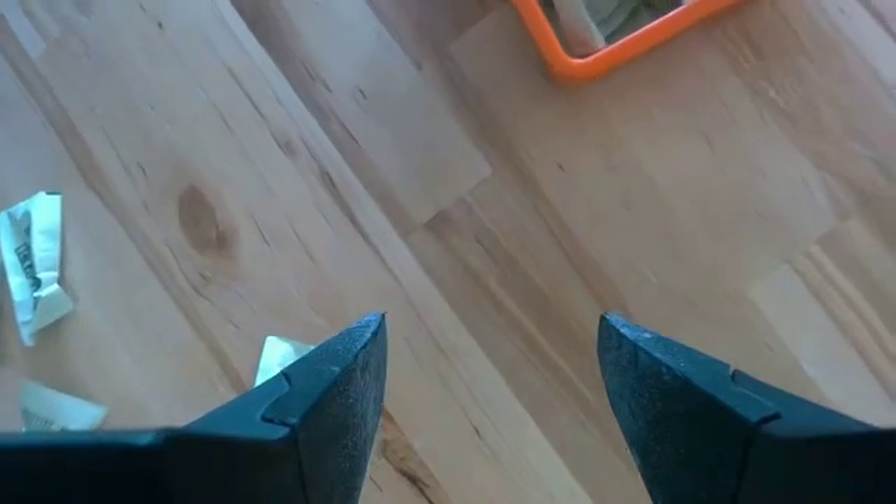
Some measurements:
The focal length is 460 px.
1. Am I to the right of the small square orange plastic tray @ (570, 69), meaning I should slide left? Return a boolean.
false
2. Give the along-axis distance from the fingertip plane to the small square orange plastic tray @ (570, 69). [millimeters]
about 25 millimeters
